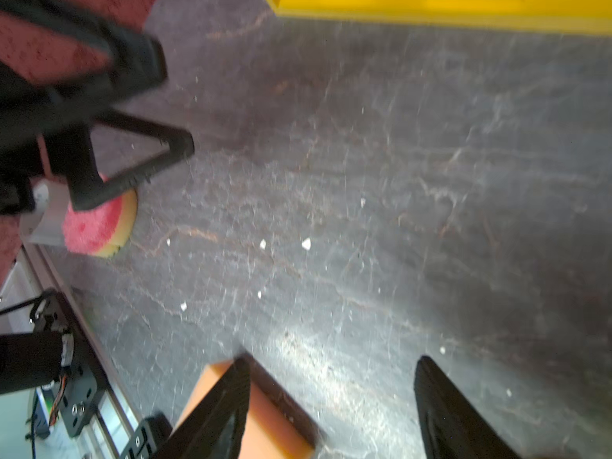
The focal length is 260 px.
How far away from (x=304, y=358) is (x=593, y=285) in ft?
0.63

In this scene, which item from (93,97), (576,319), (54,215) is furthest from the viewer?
(54,215)

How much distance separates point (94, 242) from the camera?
35.6 centimetres

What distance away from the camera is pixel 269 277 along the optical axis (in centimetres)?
24.6

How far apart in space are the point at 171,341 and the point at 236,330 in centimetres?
9.0

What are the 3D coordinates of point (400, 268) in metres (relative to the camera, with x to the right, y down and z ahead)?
(0.070, 0.026, 0.188)

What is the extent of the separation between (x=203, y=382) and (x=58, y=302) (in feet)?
1.10

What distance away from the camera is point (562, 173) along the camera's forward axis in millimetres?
149

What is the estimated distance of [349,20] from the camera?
257 mm

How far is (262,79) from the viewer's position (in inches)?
11.99

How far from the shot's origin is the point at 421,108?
0.664ft

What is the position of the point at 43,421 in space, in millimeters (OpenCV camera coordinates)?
(-343, 236, 383)

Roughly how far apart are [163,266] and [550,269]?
360 mm

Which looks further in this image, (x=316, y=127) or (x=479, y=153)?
(x=316, y=127)

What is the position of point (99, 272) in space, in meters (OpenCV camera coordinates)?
(-0.285, 0.056, 0.396)

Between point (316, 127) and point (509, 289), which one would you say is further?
point (316, 127)

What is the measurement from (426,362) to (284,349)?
0.516ft

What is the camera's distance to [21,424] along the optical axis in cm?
40.4

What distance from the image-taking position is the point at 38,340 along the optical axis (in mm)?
341

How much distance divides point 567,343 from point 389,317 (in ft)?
0.32

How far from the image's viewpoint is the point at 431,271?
17.7 centimetres

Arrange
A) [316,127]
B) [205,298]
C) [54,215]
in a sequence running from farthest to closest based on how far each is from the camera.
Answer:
[54,215], [205,298], [316,127]

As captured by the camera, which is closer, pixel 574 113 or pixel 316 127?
pixel 574 113
